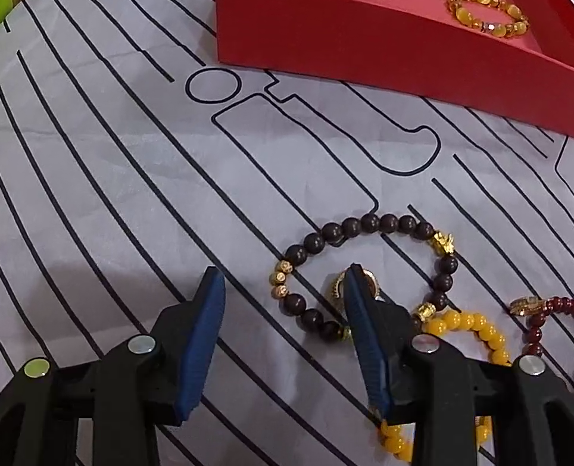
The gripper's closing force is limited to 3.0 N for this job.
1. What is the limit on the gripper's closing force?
3.0 N
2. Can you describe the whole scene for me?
A pale cloth with black lines and loops covers the surface, and several strings of beads lie on it, in dark brown, yellow and dark red. A red box at the top has more golden beads inside. Dark gripper fingers reach in from the bottom.
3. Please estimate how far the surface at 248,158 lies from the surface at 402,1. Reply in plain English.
About 16.2 cm apart.
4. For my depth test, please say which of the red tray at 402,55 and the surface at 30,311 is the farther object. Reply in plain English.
The red tray at 402,55 sits farther back.
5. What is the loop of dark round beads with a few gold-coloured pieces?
It is a beaded bracelet.
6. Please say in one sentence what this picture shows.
Black gripper fingers are held over beaded bracelets on a striped cloth, next to a red box.
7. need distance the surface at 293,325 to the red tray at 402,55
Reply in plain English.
It's about 12.2 cm.
